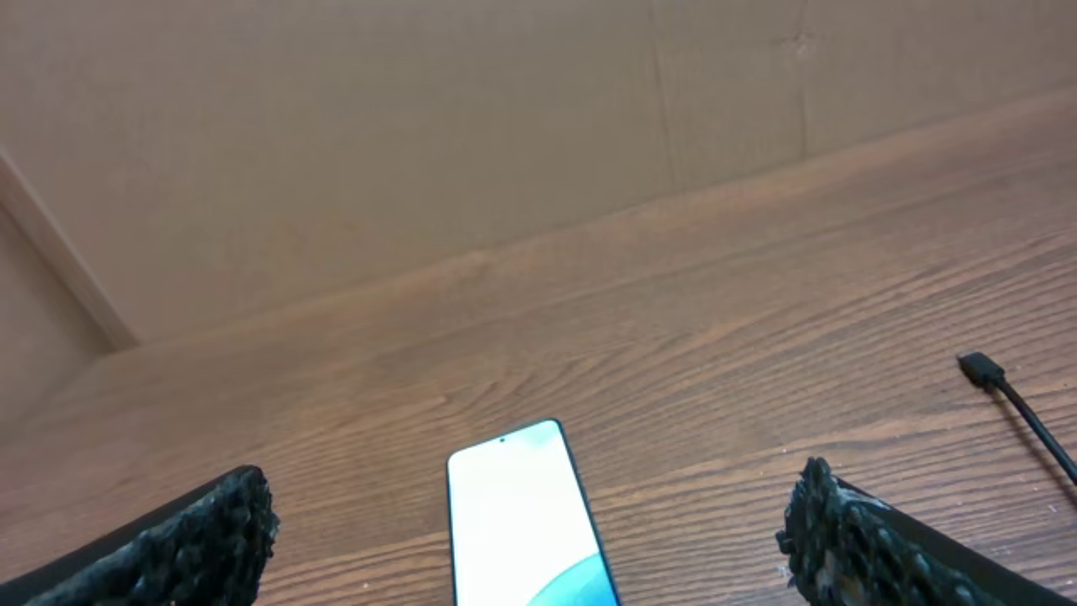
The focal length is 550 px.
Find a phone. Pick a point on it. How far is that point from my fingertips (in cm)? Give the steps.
Where the fingertips would meet: pixel (534, 497), depth ≈ 9.5 cm
Phone: pixel (529, 556), depth ≈ 26.6 cm
Forward = object depth - fingertip depth = 26.6 - 9.5 = 17.1 cm
Right of the fingertips ≈ -0.4 cm
Down from the fingertips ≈ 9.0 cm
Total distance = √(forward² + right² + down²) = √(17.1² + (-0.4)² + 9.0²) = 19.3 cm
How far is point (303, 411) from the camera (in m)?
0.444
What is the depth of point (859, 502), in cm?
8.1
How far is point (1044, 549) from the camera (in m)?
0.217
